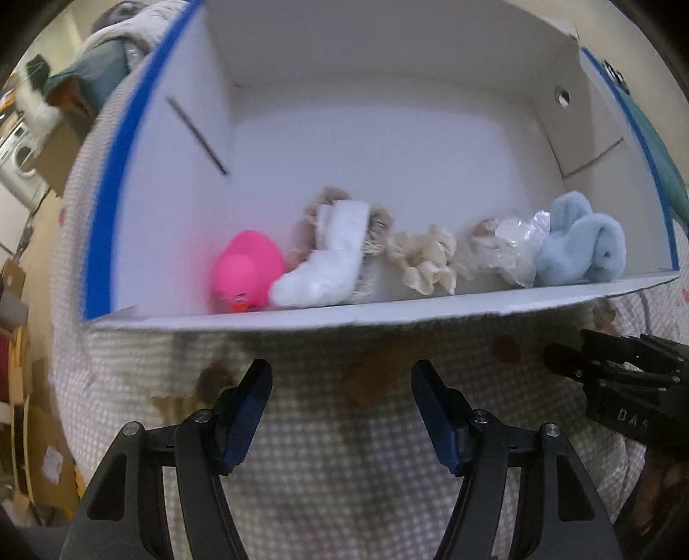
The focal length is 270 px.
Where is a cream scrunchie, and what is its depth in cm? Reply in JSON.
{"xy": [426, 258], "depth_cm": 15.2}
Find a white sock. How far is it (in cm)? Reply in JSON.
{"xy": [329, 258], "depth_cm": 14.2}
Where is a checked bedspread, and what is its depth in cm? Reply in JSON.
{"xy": [344, 474], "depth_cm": 12.3}
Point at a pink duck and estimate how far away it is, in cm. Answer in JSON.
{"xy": [247, 269], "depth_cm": 14.0}
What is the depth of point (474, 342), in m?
0.160
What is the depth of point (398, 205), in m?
0.178
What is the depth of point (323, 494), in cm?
11.5
